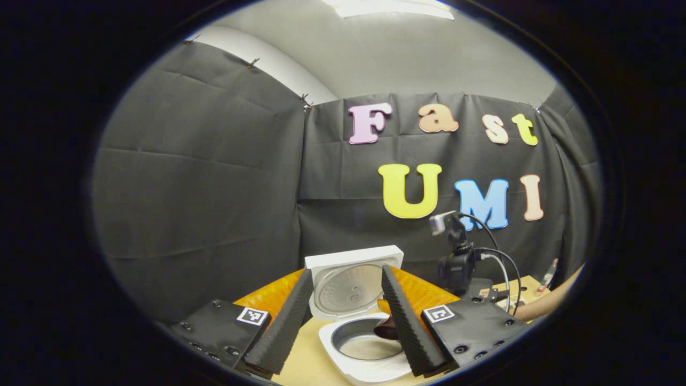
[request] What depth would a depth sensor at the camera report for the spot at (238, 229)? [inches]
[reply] approx. 27.2 inches
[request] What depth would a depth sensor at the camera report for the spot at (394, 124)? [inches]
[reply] approx. 39.3 inches
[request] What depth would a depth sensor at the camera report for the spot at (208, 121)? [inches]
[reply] approx. 20.9 inches
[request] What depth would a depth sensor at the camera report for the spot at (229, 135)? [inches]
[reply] approx. 25.6 inches
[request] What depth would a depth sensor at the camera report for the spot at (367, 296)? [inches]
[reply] approx. 16.8 inches
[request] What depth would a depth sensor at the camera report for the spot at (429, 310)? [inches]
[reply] approx. 2.6 inches
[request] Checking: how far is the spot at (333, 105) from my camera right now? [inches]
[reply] approx. 46.0 inches
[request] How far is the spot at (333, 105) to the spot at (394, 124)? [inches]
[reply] approx. 20.3 inches
